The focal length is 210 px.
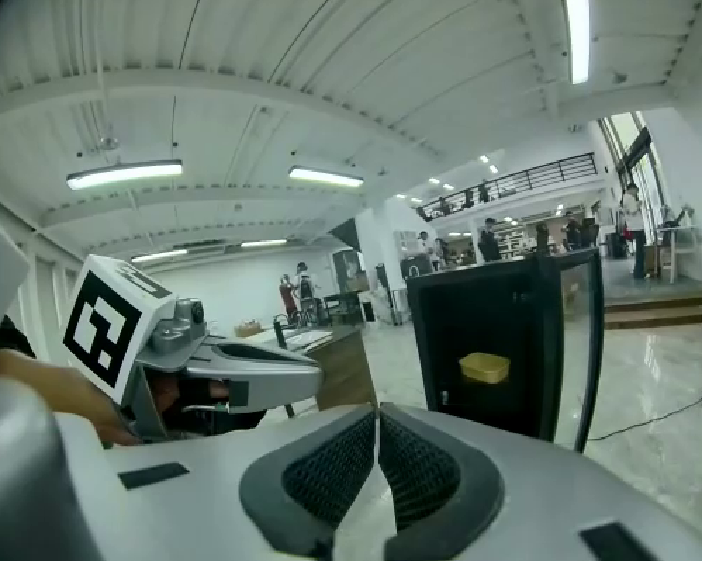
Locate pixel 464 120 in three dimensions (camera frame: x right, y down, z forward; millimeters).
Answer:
(1413, -2152, 2221)

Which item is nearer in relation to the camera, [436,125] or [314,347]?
[314,347]

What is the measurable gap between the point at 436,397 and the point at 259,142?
9.451ft

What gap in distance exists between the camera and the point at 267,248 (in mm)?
5637

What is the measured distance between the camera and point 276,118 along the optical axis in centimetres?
189.5

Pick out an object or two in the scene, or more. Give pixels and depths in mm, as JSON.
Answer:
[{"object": "yellow container", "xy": [484, 367], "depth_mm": 595}]

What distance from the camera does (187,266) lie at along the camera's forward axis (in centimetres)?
480.6

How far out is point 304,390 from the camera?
150 millimetres

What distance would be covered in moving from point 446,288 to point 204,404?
638 millimetres

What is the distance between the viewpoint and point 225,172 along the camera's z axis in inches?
101.27

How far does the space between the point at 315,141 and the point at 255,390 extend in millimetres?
2938

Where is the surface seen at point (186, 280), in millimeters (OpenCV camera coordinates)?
(-4133, -71, 4757)

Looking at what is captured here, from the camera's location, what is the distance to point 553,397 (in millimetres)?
343

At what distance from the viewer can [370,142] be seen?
2.614 m

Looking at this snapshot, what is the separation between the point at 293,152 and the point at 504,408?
10.435 ft

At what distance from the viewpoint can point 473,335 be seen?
0.649 meters

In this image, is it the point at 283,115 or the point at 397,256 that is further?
the point at 397,256
